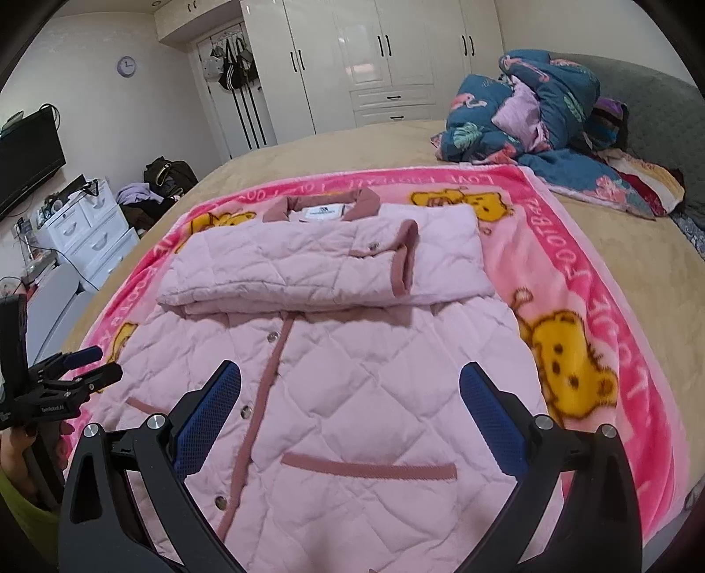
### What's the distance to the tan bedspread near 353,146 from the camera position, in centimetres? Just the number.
108.6

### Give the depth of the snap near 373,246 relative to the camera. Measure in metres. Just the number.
0.342

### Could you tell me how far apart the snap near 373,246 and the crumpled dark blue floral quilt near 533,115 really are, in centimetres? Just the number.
84.3

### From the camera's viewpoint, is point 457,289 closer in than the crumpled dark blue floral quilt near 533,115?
Yes.

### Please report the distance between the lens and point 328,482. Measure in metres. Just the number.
0.169

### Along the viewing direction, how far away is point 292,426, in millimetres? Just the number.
214

